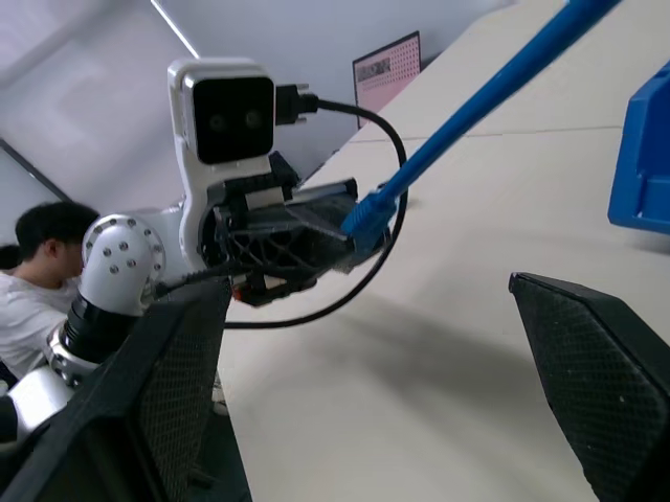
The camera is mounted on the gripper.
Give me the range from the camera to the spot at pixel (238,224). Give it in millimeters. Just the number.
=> 192
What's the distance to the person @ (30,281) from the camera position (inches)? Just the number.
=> 39.1
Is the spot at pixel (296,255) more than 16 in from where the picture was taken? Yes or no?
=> No
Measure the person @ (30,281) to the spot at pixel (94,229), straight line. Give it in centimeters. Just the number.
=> 92.6
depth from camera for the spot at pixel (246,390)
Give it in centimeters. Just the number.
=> 38.8
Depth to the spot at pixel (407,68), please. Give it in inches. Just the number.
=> 40.5
